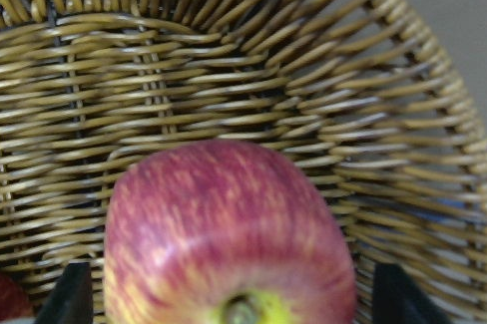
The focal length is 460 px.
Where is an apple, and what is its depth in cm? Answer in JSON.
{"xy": [229, 268], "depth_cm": 10.0}
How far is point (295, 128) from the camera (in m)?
0.163
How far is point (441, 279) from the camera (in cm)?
15.0
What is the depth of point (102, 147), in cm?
16.2
